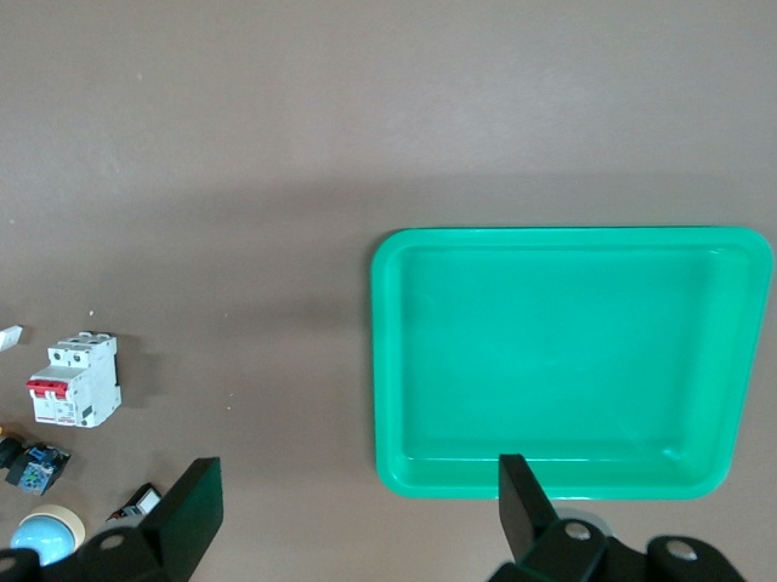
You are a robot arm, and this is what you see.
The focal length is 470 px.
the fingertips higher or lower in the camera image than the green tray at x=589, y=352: Lower
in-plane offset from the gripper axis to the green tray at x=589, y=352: Right by 198 millimetres and down by 27 millimetres
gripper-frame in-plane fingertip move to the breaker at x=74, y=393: Left by 259 millimetres and down by 54 millimetres
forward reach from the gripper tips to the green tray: 271 millimetres
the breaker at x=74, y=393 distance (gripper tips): 353 millimetres
